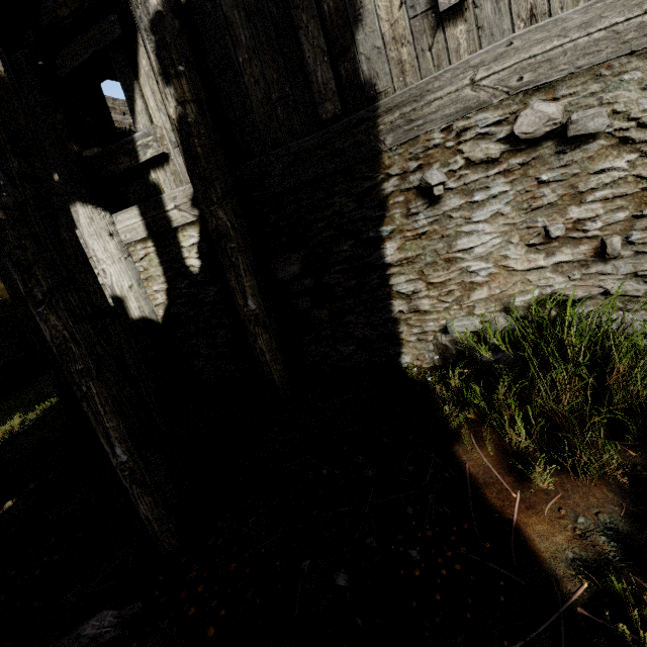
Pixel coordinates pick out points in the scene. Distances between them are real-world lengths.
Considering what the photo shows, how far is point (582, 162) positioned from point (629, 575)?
294 cm

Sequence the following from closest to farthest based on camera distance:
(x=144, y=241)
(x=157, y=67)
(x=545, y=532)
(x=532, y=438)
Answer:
(x=545, y=532), (x=532, y=438), (x=157, y=67), (x=144, y=241)

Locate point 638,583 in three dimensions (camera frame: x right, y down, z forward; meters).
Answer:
(1.59, 1.31, 1.63)

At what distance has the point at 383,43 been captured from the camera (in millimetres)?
2902

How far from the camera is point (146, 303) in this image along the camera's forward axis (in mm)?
4832

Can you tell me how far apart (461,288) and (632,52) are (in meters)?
2.11

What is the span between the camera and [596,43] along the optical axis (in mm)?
2441

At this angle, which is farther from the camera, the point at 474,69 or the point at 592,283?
the point at 592,283

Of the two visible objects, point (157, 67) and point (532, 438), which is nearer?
point (532, 438)

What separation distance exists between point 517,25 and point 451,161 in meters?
1.02

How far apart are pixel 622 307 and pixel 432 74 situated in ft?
8.94

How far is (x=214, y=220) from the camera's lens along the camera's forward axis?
3713mm

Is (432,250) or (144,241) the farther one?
(144,241)

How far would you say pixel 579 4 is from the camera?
7.97ft

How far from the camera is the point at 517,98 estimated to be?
274 cm

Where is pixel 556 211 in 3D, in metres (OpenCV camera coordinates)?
(2.10, -1.01, 2.92)

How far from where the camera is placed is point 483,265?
328 centimetres

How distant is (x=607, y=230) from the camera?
9.30 ft

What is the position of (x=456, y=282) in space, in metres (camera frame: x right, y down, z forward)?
(1.41, -0.43, 3.43)

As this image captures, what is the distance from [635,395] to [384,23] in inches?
144

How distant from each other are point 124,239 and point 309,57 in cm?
336

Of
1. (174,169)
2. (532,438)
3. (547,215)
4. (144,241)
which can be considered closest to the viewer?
(532,438)

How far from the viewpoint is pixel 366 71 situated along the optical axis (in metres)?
2.98
